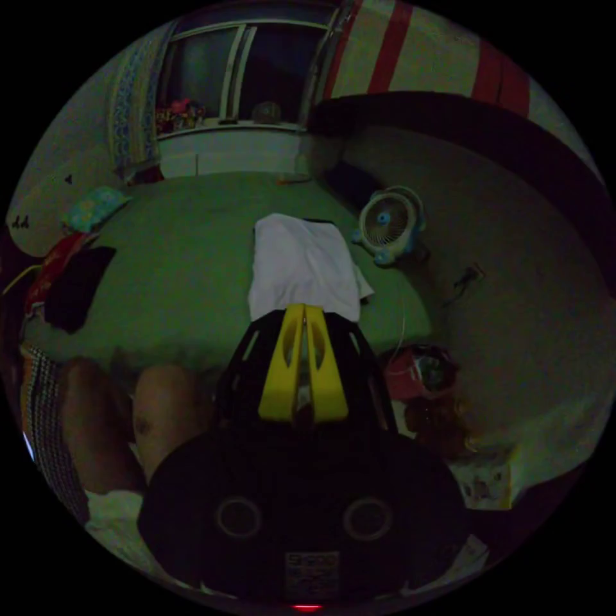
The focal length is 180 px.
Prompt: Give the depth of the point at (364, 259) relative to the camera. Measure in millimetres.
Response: Approximately 884 millimetres.

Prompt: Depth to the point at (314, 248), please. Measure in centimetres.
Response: Close to 61.9 centimetres.

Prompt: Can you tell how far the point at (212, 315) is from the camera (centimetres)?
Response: About 54.6 centimetres from the camera.

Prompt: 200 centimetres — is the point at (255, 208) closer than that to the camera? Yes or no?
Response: Yes

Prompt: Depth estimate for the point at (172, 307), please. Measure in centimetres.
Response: Depth: 53.0 centimetres.

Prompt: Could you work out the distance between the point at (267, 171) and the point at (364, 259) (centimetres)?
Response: Close to 171.5 centimetres.

